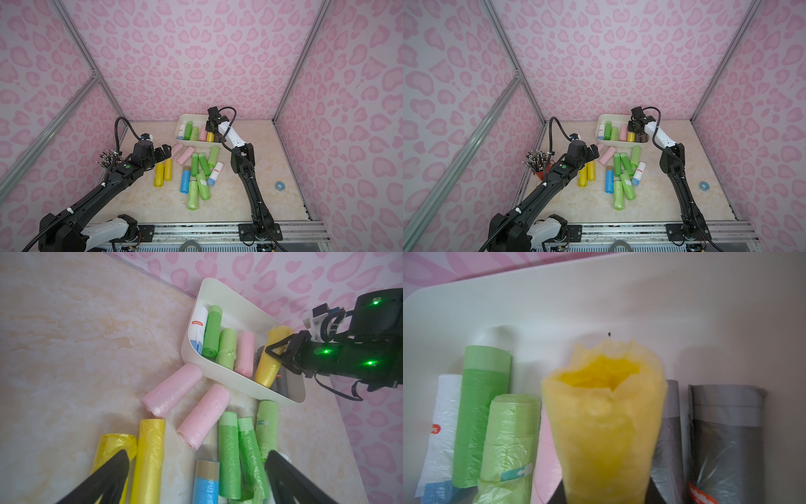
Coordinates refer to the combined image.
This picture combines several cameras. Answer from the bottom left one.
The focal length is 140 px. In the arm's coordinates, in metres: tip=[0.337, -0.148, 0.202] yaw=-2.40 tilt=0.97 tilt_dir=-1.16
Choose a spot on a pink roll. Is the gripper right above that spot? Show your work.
Pink roll: pixel (245, 354)
Going straight down, the gripper lands at: (155, 451)
Offset right in the picture ≈ 0.213 m
Offset up in the picture ≈ 0.219 m
Picture right, in the arm's axes = (cos(yaw), sin(yaw)) = (cos(-2.40), sin(-2.40)) = (-0.737, -0.675)
Picture up, in the arm's axes = (-sin(yaw), cos(yaw)) = (0.675, -0.737)
Move = offset right × picture right + offset up × picture up = 0.213 × (-0.737, -0.675) + 0.219 × (0.675, -0.737) = (-0.009, -0.305) m
New position = tip + move = (0.337, -0.148) + (-0.009, -0.305) = (0.328, -0.453) m
Distance to move = √((-0.009)² + (-0.305)²) = 0.305 m
Lined up (within 0.02 m)? 0.305 ≥ 0.02, so no
